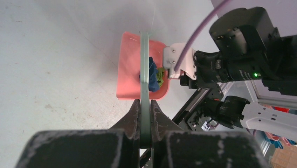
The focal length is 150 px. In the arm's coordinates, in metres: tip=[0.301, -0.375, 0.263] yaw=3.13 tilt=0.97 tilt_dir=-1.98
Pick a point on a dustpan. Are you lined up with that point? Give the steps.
Dustpan: at (130, 70)
Spot straight below the gripper: (98, 90)
Gap right in the image ≈ 0.071 m
Gap up in the image ≈ 0.050 m
Image right, in the arm's axes = (cos(yaw), sin(yaw)) = (cos(3.13), sin(3.13)) = (-1.000, 0.012)
Image up, in the arm's axes = (-sin(yaw), cos(yaw)) = (-0.012, -1.000)
Move = gap right × image right + gap up × image up = 0.071 × (-1.000, 0.012) + 0.050 × (-0.012, -1.000) = (-0.072, -0.049) m
Goal = tip + move = (0.301, -0.375) + (-0.072, -0.049) = (0.229, -0.424) m
Length of the move = √((-0.072)² + (-0.049)²) = 0.087 m
Lined up (within 0.02 m)? 0.087 ≥ 0.02, so no
